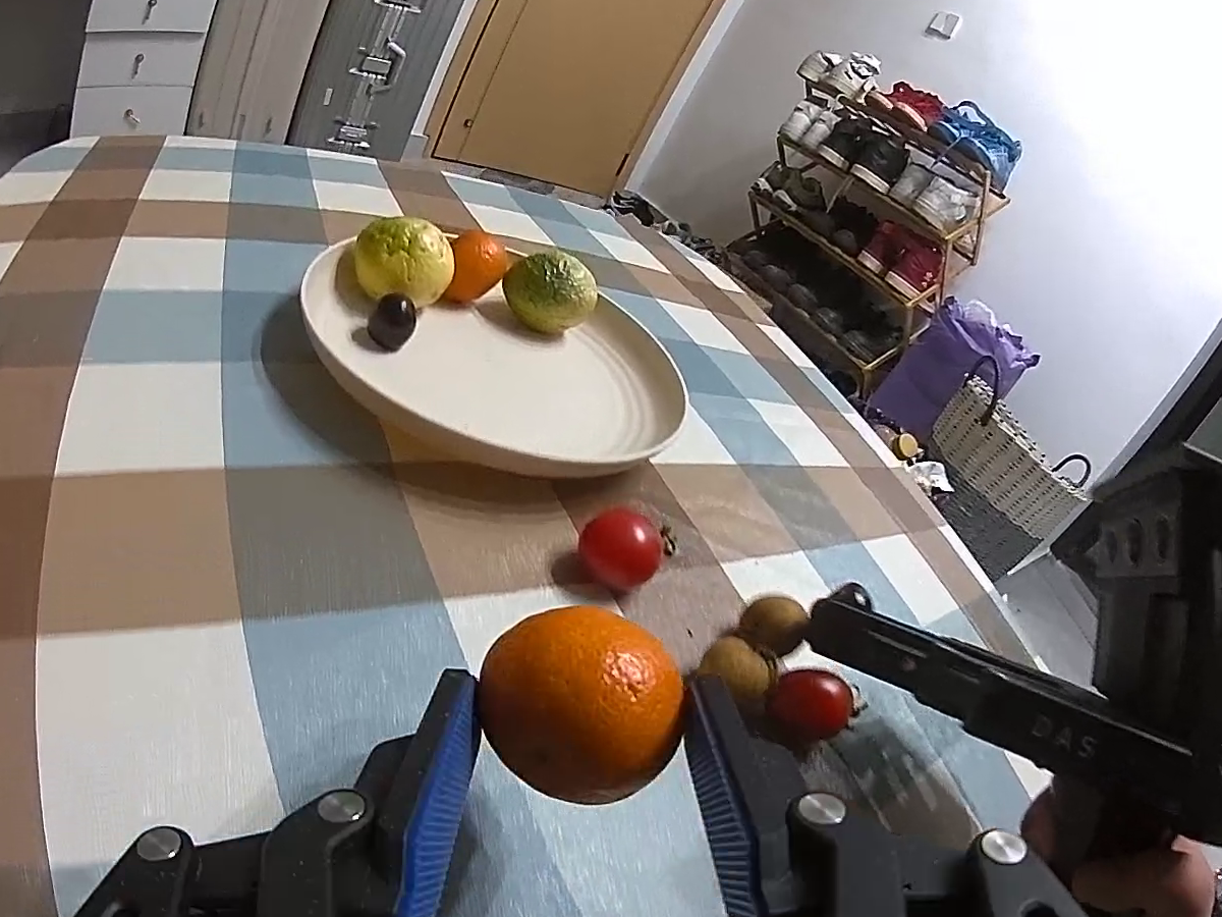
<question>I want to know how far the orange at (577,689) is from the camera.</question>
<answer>About 11.3 cm</answer>
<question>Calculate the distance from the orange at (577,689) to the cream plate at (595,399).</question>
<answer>About 22.9 cm</answer>
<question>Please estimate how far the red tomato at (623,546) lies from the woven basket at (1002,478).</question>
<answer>About 109.2 cm</answer>
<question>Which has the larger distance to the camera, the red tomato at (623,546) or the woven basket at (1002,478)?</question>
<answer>The woven basket</answer>
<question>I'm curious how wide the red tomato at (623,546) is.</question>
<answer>About 3.0 cm</answer>
